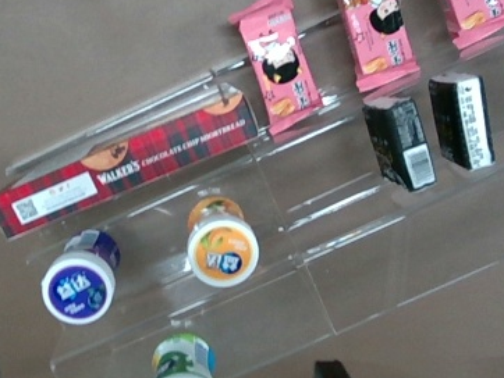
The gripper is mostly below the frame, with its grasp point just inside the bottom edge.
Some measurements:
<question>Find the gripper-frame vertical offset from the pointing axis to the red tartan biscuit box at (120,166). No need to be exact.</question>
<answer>up 1 in</answer>
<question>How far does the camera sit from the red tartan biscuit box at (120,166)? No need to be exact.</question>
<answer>18 in</answer>
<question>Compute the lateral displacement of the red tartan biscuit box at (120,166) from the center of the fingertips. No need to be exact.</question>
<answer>left 2 in</answer>
